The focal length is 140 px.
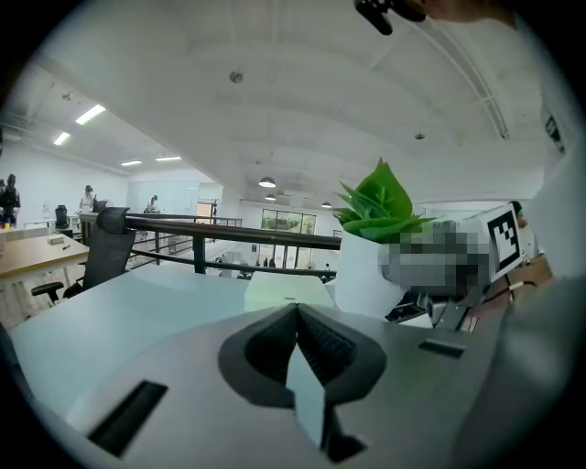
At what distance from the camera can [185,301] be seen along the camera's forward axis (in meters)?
0.399

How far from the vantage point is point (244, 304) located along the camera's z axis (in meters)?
0.468

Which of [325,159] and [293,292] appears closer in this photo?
[293,292]

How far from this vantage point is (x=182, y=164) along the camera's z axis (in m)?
4.137

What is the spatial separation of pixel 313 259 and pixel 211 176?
7.083m

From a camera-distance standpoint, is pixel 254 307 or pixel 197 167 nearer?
pixel 254 307

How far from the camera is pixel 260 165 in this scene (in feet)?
17.552

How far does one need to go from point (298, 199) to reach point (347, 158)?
10.812 feet

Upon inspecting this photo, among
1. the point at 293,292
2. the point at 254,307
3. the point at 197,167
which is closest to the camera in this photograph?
the point at 254,307

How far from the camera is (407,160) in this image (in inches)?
128.34

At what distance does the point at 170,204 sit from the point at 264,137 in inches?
172.00

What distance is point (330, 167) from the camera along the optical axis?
4909 mm

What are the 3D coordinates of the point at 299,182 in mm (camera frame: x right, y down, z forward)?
(343, -2575, 6542)

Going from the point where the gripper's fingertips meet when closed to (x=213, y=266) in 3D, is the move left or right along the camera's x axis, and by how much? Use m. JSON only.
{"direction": "left", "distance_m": 0.484}

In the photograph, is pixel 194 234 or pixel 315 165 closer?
pixel 194 234

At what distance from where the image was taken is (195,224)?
696 millimetres

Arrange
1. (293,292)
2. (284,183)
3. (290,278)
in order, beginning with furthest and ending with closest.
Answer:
(284,183)
(290,278)
(293,292)

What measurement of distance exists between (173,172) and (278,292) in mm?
6730

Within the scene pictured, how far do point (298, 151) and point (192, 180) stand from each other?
13.636 ft

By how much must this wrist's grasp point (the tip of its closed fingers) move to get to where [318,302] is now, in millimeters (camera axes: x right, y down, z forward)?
(80, 184, 338)

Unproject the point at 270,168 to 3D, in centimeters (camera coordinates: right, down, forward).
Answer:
(-95.9, -287.6, 554.4)

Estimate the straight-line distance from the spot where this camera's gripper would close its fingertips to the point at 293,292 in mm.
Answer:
423

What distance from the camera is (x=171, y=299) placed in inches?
15.27

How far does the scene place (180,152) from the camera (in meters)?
1.973

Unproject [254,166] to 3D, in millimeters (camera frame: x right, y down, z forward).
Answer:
(-1660, -2942, 5429)

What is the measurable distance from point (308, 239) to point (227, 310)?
545 mm

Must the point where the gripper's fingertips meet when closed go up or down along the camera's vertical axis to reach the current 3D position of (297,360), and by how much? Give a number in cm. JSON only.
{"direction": "down", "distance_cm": 25.0}
